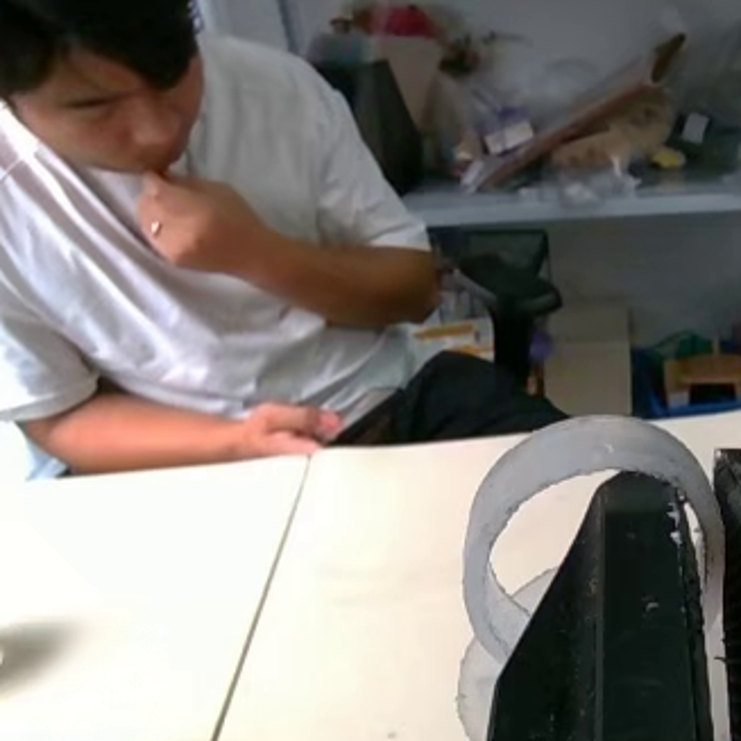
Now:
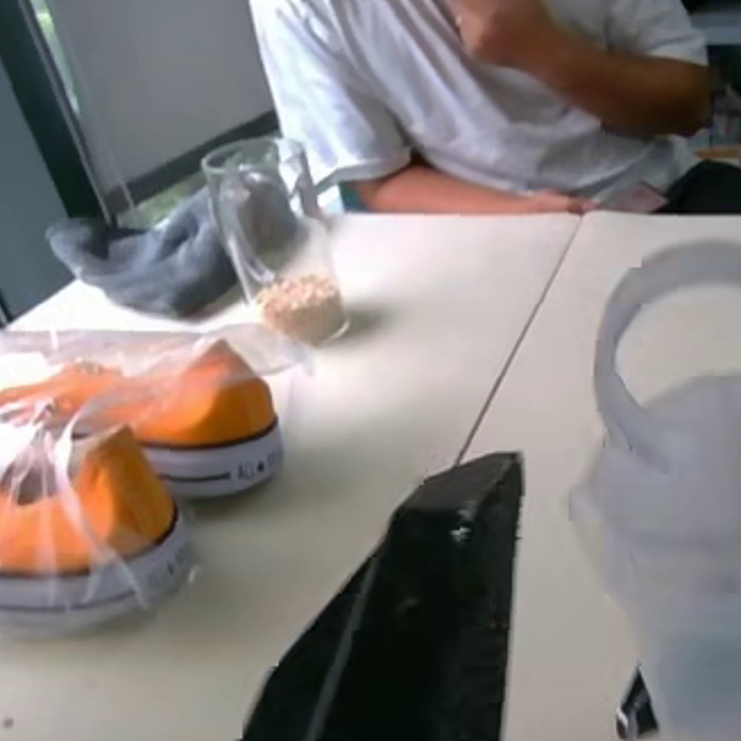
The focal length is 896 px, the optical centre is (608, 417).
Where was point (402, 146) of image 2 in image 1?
[85, 375]
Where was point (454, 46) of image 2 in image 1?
[140, 258]
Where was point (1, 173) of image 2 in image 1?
out of view
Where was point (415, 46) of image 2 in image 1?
[89, 263]
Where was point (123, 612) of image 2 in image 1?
out of view
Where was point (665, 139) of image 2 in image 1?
[396, 328]
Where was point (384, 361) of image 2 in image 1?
[56, 712]
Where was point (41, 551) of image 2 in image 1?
out of view
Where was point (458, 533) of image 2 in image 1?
on the gripper
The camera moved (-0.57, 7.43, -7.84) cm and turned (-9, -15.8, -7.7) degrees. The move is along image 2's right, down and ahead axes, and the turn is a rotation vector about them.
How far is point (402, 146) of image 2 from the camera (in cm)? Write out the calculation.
Same point in image 1: (85, 375)
Lens distortion: too large to triangulate
Depth by eye: about 100.1 cm
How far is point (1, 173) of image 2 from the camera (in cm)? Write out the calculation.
Same point in image 1: out of view, so can't triangulate
Depth by eye: about 88.7 cm
